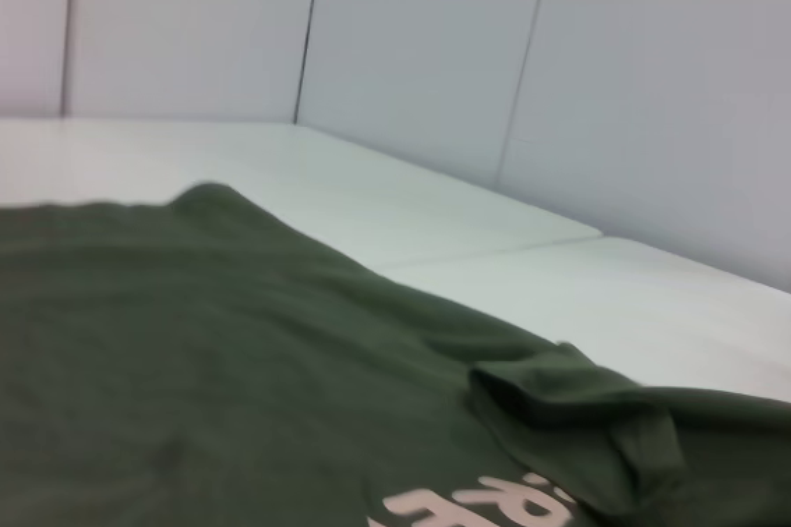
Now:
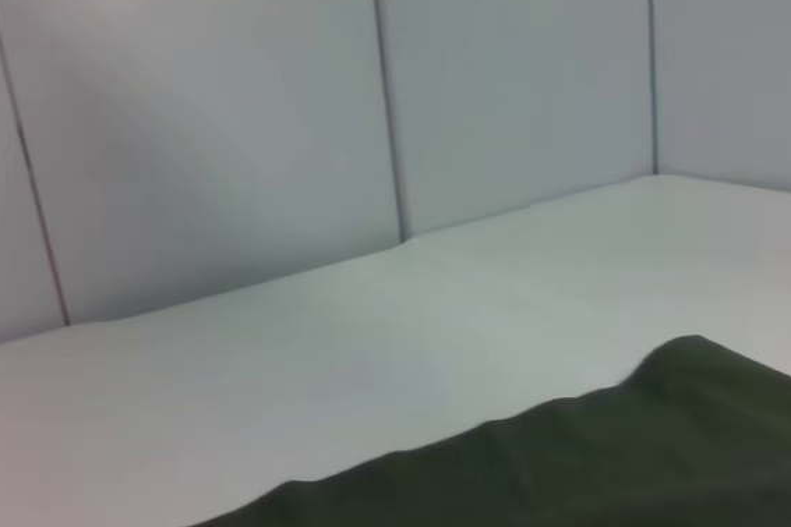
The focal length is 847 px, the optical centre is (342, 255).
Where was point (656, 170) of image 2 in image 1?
[295, 120]
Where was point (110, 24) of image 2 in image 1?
out of view
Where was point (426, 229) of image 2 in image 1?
[84, 113]
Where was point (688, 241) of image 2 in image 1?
[294, 163]
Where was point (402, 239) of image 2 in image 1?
[61, 113]
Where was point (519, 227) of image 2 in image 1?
[168, 128]
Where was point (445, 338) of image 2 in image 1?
[74, 177]
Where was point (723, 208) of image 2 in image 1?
[330, 150]
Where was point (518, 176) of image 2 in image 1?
[178, 88]
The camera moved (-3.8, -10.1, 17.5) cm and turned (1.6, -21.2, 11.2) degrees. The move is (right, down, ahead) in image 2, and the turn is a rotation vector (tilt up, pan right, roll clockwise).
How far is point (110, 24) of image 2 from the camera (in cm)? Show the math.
Same point in image 1: out of view, so can't triangulate
Depth ≈ 83.1 cm
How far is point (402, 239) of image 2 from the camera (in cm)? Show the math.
Same point in image 1: (61, 113)
Lens distortion: small
Without the rotation = (61, 113) rotated by (-1.6, 21.2, -11.2) degrees = (364, 169)
Shift in y = 169 − 239 = -70 px
Pixels from centre = 169 − 255 = -86 px
Depth = (focal length × move down − pixels from centre × move ahead) / shift = (847 × (-10.1) − (-86) × 17.5) / (-70) = (-8554.7 − (-1505)) / (-70) = -7049.7 / (-70) = 100.7 cm
